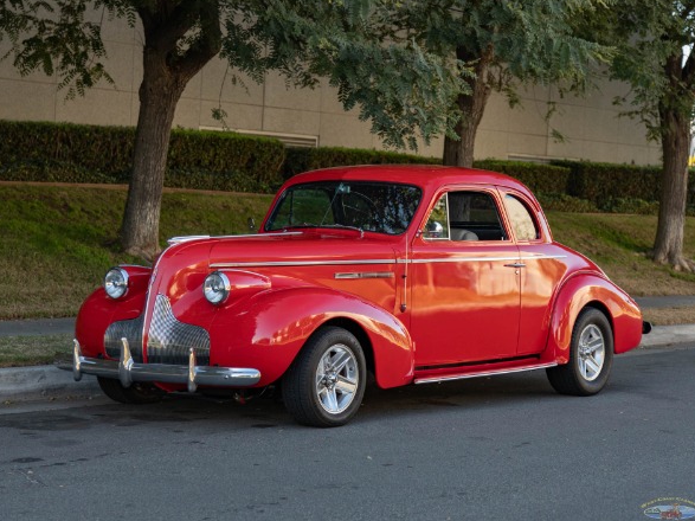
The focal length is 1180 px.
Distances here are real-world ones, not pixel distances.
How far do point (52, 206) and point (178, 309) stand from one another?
9.42 metres

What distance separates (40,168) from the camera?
59.1 ft

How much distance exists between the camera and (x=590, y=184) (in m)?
26.7

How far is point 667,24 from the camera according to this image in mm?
17167

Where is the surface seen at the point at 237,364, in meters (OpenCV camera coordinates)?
(-0.71, 0.67, 7.63)

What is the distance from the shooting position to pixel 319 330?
7938mm

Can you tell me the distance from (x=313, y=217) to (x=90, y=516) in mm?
4165

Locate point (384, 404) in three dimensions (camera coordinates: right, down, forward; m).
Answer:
(0.29, 1.14, 9.32)

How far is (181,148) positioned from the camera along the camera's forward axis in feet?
64.8

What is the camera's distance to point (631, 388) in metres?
10.6

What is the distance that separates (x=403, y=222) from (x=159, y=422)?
2.39m

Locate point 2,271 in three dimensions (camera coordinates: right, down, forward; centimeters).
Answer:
(-413, 13, 1415)

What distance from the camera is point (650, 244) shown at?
2366 cm

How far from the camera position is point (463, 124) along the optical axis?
622 inches

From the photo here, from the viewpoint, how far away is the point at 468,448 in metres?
7.62

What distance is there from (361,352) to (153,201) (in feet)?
26.9

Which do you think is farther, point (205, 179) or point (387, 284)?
point (205, 179)

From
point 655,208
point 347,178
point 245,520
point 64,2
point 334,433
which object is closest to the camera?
point 245,520

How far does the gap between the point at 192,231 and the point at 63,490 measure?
38.0 feet

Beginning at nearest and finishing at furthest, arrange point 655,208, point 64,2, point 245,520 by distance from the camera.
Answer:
point 245,520
point 64,2
point 655,208

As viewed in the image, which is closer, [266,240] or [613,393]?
[266,240]

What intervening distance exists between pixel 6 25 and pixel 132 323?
326 inches

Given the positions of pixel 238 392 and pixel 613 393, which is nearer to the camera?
pixel 238 392
